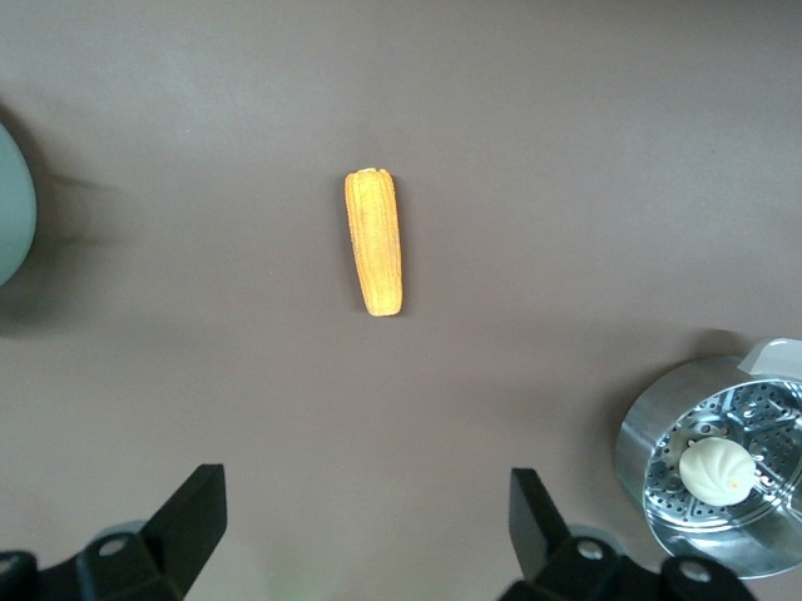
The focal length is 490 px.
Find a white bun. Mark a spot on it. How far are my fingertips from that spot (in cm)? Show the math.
Where the fingertips would meet: at (372, 478), depth: about 16.4 cm
White bun: at (717, 470), depth: about 54.2 cm
Ahead = object depth - fingertip depth = 54.2 - 16.4 = 37.8 cm
Right of the fingertips: about 36.4 cm
Down from the fingertips: about 13.0 cm
Straight-line distance = sqrt(ahead^2 + right^2 + down^2) = sqrt(37.8^2 + 36.4^2 + 13.0^2) = 54.1 cm
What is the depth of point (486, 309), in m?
0.56
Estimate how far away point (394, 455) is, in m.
0.60
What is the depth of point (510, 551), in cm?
63.1
